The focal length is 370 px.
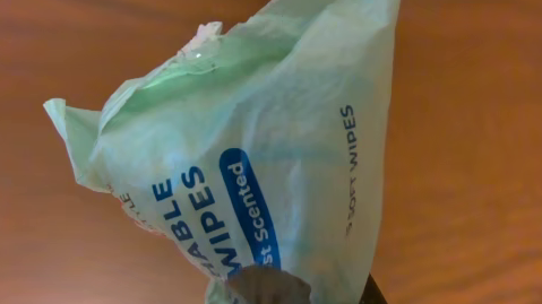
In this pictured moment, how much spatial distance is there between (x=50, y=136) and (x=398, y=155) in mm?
217

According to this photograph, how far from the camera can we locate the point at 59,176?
214 mm

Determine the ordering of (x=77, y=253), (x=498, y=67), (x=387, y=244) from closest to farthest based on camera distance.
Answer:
(x=77, y=253), (x=387, y=244), (x=498, y=67)

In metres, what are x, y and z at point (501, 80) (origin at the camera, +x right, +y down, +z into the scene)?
(0.178, -0.055, 0.272)

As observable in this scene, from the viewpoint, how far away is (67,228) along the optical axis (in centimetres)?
21.3

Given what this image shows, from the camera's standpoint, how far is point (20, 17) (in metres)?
0.213

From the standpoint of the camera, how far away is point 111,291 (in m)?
0.216

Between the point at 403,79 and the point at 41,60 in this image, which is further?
the point at 403,79

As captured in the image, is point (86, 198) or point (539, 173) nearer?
point (86, 198)

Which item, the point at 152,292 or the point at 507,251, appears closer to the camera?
the point at 152,292

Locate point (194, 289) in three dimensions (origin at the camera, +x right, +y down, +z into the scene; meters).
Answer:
(-0.047, 0.085, 0.225)

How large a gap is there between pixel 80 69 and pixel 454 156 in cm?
25.2

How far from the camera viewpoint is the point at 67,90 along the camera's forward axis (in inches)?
8.51

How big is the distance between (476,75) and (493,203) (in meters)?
0.099

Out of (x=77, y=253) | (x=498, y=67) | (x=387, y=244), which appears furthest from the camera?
(x=498, y=67)

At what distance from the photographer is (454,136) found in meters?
0.263

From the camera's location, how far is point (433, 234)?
257 millimetres

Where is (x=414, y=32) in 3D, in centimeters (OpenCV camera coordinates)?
(10.3, -8.6, 25.9)

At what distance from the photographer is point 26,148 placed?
0.211 m

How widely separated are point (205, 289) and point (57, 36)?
17.0cm

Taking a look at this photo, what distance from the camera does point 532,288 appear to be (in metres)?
0.271

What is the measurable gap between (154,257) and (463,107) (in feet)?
0.779

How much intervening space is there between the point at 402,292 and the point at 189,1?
23.9cm
